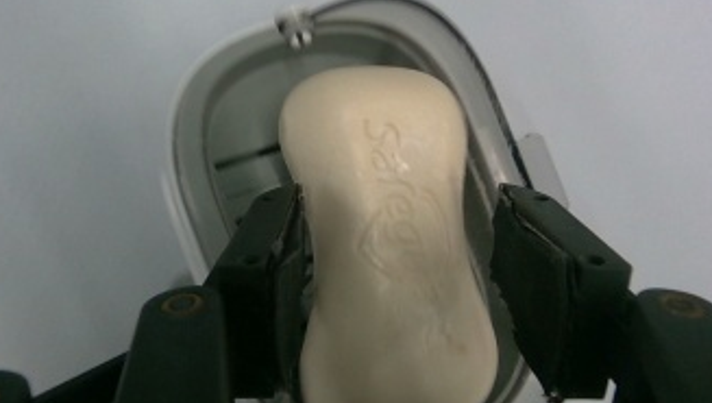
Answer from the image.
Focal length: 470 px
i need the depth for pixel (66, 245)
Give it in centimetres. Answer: 15.4
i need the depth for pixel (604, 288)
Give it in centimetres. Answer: 7.0
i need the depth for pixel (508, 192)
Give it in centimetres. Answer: 9.6
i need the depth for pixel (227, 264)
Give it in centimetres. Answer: 7.3
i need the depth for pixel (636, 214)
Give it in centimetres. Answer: 18.6
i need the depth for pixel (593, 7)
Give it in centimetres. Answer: 19.0
